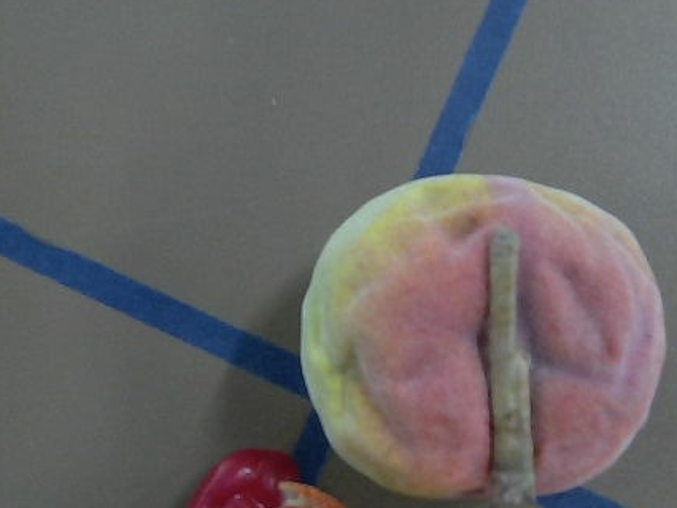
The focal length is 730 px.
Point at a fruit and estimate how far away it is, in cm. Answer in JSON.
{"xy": [393, 338], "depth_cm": 14.3}
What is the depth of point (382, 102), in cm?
21.4
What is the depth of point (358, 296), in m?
0.15
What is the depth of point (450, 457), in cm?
14.4
